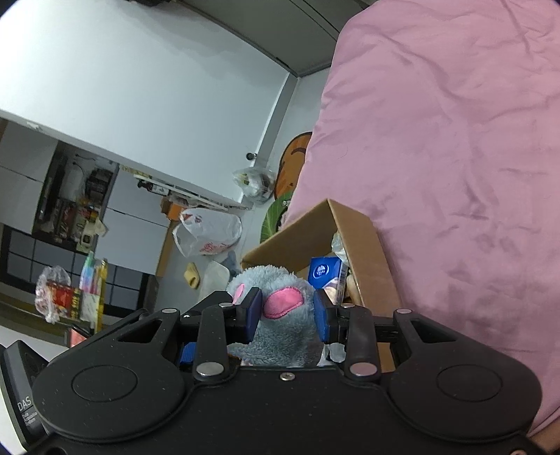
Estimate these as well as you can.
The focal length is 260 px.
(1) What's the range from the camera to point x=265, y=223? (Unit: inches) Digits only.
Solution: 49.0
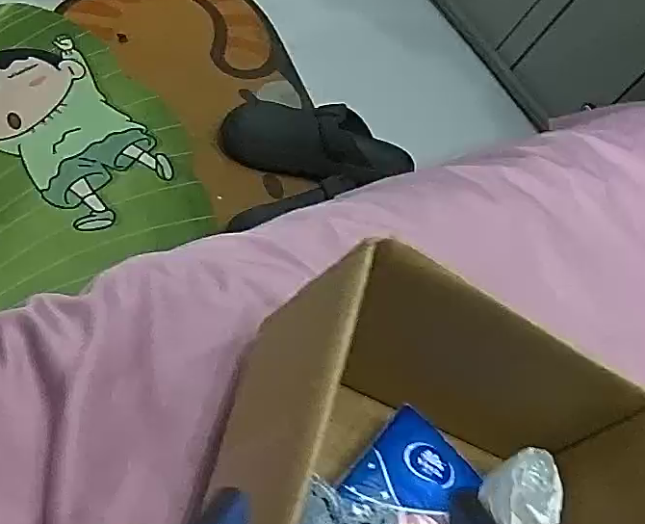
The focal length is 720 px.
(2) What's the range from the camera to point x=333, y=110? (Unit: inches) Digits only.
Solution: 38.8
